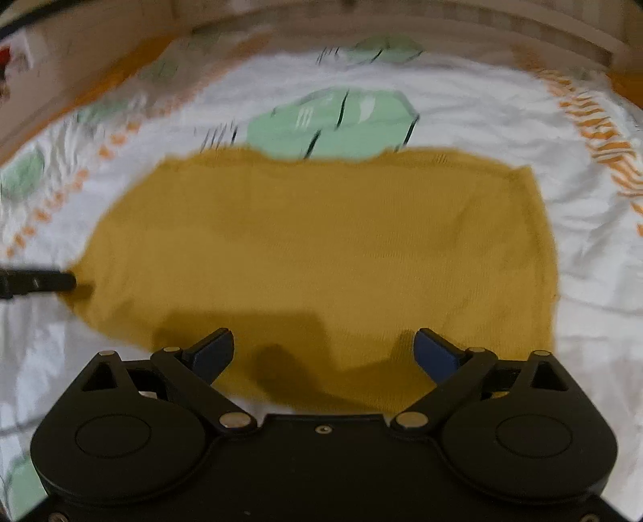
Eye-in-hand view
- Tell me how much more distant the surface at (416, 76) is than the surface at (263, 174). Tell me briefly.
- It's 6.0 in deeper.
- What depth would a depth sensor at the camera report for the surface at (252, 249)? Tell me briefly.
- Looks like 8.4 in.
- How far is the surface at (138, 75) from where the picture was taken? Tell me briefly.
- Looks like 26.0 in.
- Say whether the surface at (242, 137) is located less than 6 in from the camera that shot this. Write 1 for yes and 0 for no.
- 0
- What's the distance to the surface at (164, 369) from the camera position? Tell me briefly.
- Its depth is about 2.8 in.
